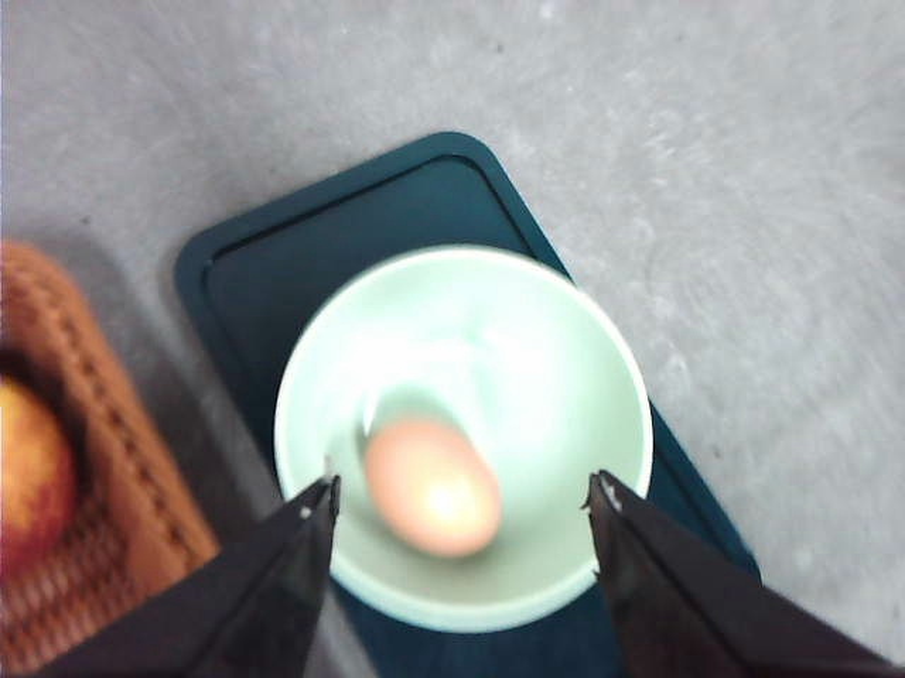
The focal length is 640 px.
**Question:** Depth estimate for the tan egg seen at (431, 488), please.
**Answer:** 25.4 cm

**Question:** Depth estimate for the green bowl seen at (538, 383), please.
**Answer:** 28.9 cm

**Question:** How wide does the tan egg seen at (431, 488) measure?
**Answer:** 6.6 cm

